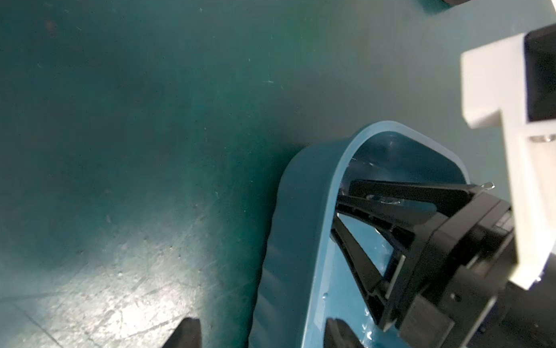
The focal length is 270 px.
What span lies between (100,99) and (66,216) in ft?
0.180

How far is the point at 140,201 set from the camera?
0.139m

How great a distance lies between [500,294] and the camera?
127 mm

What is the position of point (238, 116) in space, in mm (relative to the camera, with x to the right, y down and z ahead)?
(-25, -34, 169)

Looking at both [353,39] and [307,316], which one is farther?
[353,39]

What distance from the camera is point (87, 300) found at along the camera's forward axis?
0.127 m

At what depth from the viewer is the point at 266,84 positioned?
18.0 cm

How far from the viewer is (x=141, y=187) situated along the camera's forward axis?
13.9 cm

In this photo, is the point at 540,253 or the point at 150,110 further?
the point at 150,110

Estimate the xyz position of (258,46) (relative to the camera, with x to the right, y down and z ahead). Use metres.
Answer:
(-0.013, -0.076, 0.176)

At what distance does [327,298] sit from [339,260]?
0.101 ft

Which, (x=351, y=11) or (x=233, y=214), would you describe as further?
(x=351, y=11)

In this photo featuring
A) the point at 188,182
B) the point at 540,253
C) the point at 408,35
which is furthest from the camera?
the point at 408,35

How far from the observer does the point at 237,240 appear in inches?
6.80

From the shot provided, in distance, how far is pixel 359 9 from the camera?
227 millimetres

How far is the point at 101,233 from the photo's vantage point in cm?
13.0

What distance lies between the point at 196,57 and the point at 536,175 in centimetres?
15.8

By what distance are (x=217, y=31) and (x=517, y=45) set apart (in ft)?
0.453

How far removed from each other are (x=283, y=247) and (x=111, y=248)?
0.302 feet

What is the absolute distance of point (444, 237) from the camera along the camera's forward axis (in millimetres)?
132

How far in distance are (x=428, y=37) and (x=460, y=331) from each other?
268mm

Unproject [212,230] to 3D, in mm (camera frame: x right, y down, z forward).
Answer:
(-41, 33, 163)

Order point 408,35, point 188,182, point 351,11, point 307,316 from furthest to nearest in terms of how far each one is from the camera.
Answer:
point 408,35 → point 351,11 → point 188,182 → point 307,316
